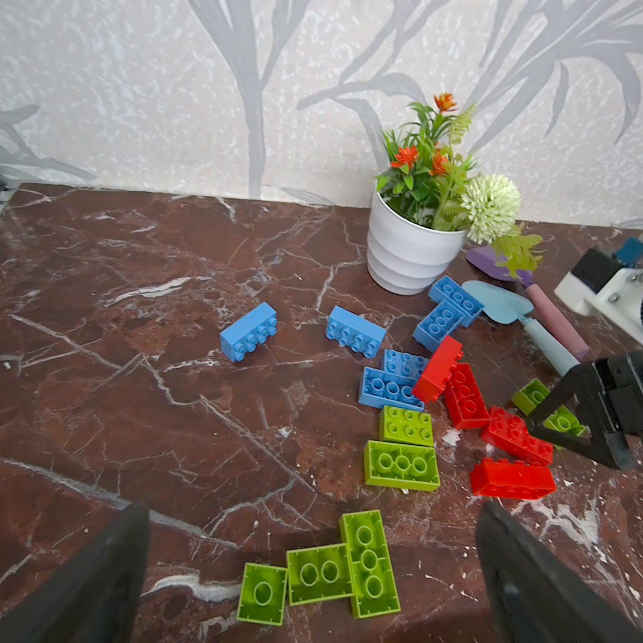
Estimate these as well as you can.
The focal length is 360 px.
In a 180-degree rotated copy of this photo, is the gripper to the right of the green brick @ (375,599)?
yes
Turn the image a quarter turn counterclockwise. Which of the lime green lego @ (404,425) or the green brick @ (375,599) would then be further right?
the green brick
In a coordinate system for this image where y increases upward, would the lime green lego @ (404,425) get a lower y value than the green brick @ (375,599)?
no
